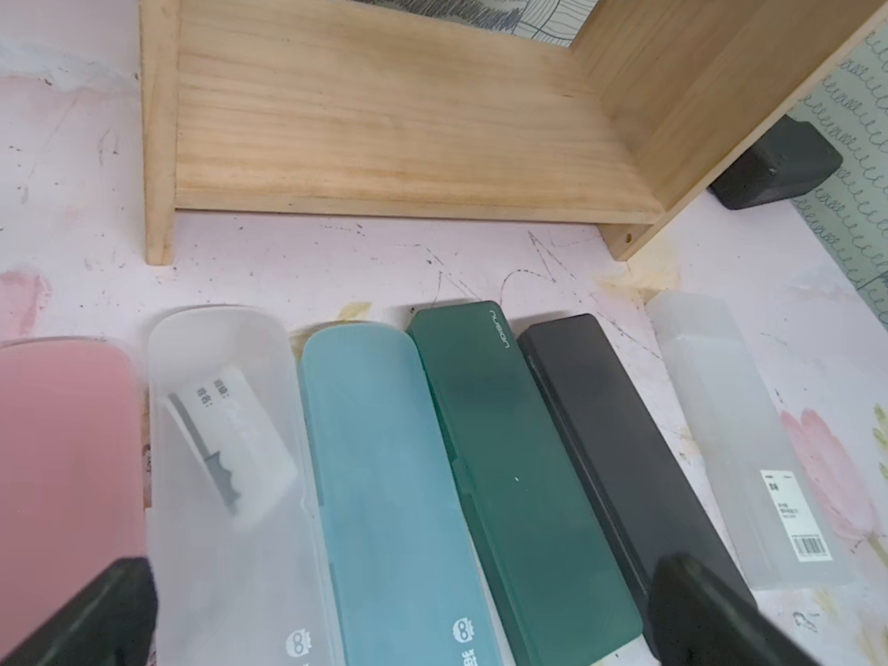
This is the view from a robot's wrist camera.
> What does the arm have to do, in the gripper's frame, to bring its fingertips to the dark green case at <562, 598>?
The move is 83 millimetres right, 171 millimetres down and 114 millimetres forward.
> For alignment with the pink case at <42, 477>, is a left correction of the hand required?
yes
> Moving forward 70 millimetres along where it's aimed, does the hand stay short of the pink case at <42, 477>?
yes
